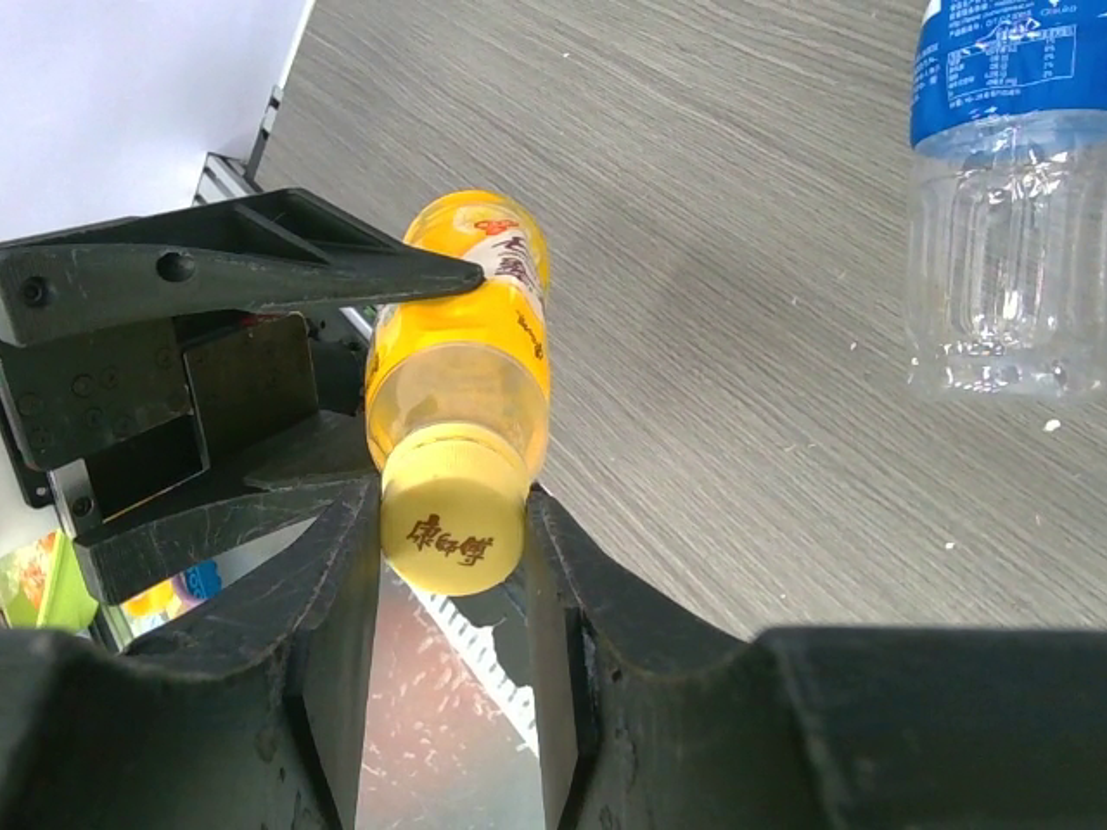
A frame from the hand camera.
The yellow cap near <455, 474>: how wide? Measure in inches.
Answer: 1.1 inches
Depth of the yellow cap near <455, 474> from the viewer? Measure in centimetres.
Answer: 13.9 centimetres
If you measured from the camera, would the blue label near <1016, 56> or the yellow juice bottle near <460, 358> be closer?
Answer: the yellow juice bottle
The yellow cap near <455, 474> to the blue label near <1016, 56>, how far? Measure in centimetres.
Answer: 25.2 centimetres
